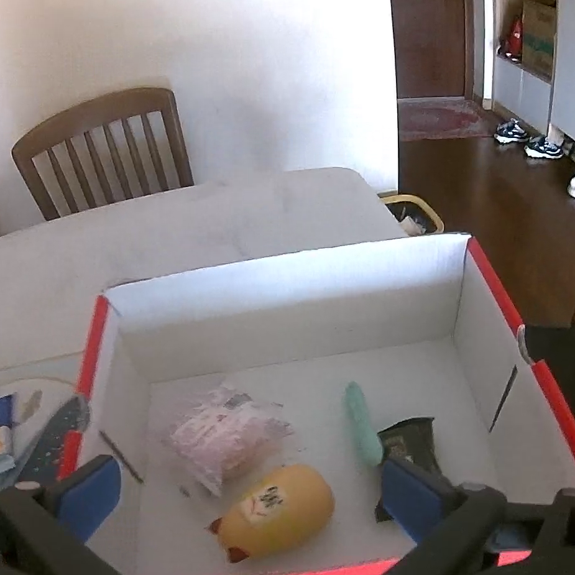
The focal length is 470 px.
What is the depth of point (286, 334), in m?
0.366
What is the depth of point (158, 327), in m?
0.351
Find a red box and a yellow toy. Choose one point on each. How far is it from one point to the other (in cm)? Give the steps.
Red box: pixel (568, 433), depth ≈ 19.7 cm
Yellow toy: pixel (282, 511), depth ≈ 25.7 cm
Offset in the image plane ≈ 15.4 cm
Depth offset = 25.7 - 19.7 = 6.0 cm
Distance = sqrt(offset in the image plane^2 + depth offset^2) = sqrt(15.4^2 + 6.0^2) = 16.5 cm
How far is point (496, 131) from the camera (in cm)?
206.1
